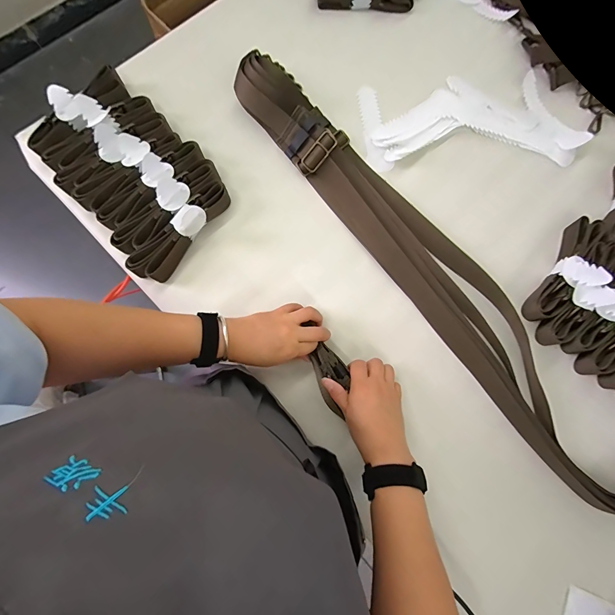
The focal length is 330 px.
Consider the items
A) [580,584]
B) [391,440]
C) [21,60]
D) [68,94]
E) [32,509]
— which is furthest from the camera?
[21,60]

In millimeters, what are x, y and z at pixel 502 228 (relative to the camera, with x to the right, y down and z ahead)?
(331, -133, 552)

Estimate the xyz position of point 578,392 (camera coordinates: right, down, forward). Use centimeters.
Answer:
(41.1, 12.9, 49.4)

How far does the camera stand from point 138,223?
1.650ft

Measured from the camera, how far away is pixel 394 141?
0.576 metres

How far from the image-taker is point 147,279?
1.701 ft

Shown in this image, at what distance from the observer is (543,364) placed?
19.65 inches

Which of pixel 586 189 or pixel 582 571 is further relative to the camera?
pixel 586 189

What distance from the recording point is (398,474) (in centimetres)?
34.7

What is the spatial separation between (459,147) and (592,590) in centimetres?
67.8

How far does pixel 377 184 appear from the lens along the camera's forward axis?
0.566 meters

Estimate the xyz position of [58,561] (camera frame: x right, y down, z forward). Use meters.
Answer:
(-0.097, 0.099, 0.127)

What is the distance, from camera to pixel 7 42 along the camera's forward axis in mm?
1509

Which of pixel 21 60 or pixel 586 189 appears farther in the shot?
pixel 21 60

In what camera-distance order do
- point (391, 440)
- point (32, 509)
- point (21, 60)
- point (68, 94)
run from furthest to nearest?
point (21, 60), point (68, 94), point (391, 440), point (32, 509)

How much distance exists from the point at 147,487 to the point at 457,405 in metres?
0.448

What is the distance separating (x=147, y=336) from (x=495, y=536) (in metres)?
0.533

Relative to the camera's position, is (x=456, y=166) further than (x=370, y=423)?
Yes

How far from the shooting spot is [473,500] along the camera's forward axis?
46.3cm

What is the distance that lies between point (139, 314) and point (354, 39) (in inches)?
26.34

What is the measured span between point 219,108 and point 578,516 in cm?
85.1

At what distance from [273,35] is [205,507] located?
0.770 metres

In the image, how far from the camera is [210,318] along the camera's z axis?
409 mm
